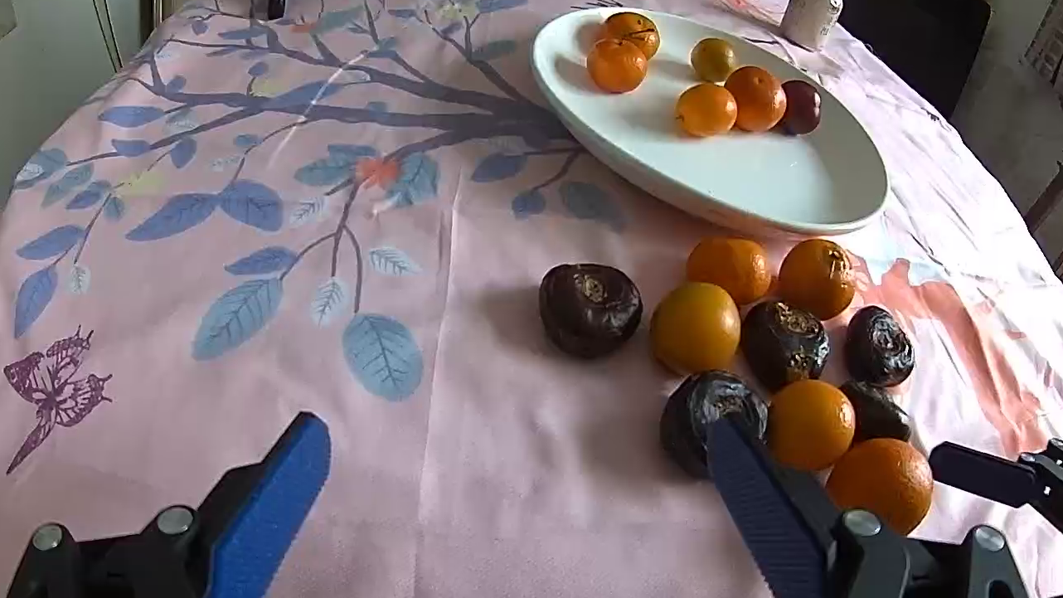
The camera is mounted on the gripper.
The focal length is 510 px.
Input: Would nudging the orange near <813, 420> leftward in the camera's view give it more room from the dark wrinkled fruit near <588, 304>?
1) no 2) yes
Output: 1) no
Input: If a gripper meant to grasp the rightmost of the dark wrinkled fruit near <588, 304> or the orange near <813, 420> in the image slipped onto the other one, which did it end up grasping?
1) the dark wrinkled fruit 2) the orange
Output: 1) the dark wrinkled fruit
